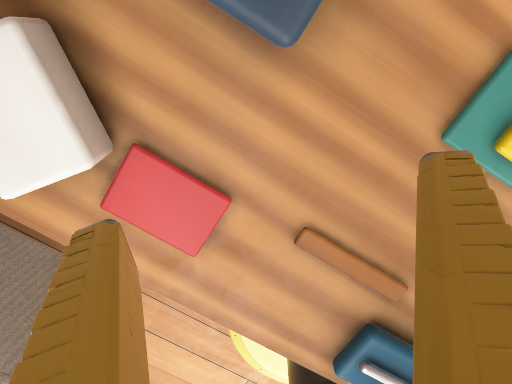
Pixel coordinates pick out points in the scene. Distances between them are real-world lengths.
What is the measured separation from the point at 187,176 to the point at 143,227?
69mm

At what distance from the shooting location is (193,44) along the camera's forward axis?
330 mm

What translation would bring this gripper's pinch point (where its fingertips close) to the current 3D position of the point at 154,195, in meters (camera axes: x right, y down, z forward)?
(-0.100, -0.007, 0.204)

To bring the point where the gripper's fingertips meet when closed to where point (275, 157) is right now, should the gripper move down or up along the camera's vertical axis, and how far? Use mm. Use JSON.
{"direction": "up", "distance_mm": 42}

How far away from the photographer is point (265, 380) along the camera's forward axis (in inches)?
55.93

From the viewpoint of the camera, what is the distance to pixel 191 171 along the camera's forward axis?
37.2 centimetres

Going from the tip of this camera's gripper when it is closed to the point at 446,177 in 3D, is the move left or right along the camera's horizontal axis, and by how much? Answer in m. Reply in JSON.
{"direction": "right", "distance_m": 0.056}

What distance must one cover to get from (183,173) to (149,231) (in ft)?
0.228

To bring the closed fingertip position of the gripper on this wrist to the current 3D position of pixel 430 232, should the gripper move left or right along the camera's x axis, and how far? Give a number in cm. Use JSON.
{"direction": "right", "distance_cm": 4.0}

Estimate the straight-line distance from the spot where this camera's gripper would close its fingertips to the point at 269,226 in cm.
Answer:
22.5

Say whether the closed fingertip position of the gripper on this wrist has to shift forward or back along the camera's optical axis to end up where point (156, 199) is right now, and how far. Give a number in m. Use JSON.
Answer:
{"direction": "forward", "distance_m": 0.206}

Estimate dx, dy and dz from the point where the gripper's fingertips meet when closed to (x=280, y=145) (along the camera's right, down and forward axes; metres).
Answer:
(0.016, -0.053, 0.193)

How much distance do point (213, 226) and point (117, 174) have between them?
0.101 meters

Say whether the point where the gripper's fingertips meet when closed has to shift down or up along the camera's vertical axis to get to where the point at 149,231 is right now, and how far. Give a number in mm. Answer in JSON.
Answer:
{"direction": "down", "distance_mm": 28}

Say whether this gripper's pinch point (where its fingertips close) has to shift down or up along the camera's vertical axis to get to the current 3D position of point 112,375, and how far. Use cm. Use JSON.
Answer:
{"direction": "down", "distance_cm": 2.7}

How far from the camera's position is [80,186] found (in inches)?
14.93

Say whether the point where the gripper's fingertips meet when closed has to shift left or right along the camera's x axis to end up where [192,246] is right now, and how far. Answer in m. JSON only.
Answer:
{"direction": "left", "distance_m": 0.068}

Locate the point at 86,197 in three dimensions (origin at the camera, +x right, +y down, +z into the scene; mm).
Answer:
(-163, 5, 383)

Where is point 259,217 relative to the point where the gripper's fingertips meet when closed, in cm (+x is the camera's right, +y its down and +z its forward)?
(-0.2, 1.4, 22.0)

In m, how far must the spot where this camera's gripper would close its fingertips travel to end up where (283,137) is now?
0.200
